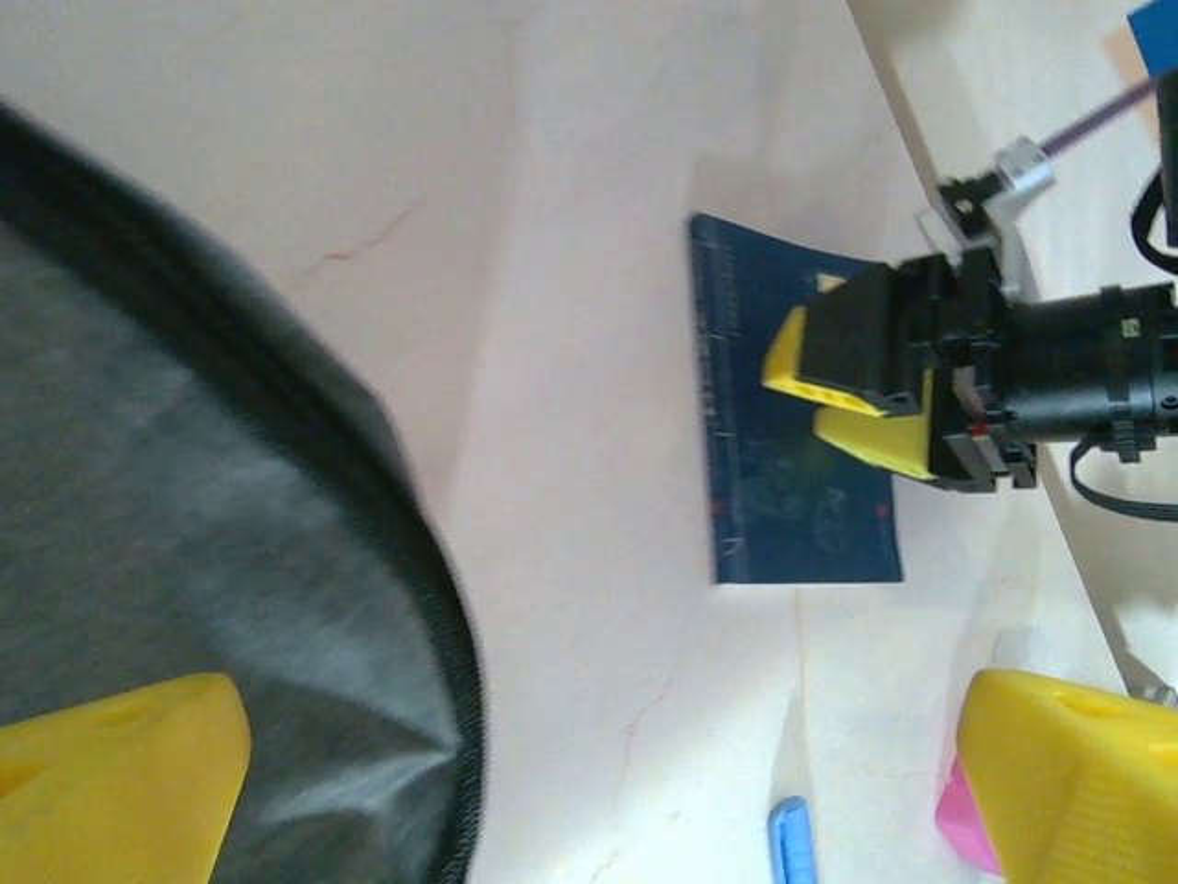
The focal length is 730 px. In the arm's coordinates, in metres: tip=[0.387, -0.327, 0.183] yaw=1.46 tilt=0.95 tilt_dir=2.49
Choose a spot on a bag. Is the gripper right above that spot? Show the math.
Bag: at (210, 514)
Where the gripper would land: (346, 698)
Offset right in the picture ≈ -0.036 m
Offset up in the picture ≈ 0.044 m
Picture right, in the arm's axes = (cos(yaw), sin(yaw)) = (cos(1.46), sin(1.46)) = (0.111, 0.994)
Picture up, in the arm's axes = (-sin(yaw), cos(yaw)) = (-0.994, 0.111)
Move = offset right · picture right + offset up · picture up = -0.036 · (0.111, 0.994) + 0.044 · (-0.994, 0.111) = (-0.048, -0.031) m
New position = tip + move = (0.387, -0.327) + (-0.048, -0.031) = (0.339, -0.358) m
Distance to move = √((-0.048)² + (-0.031)²) = 0.057 m
Lined up (within 0.02 m)? 0.057 ≥ 0.02, so no
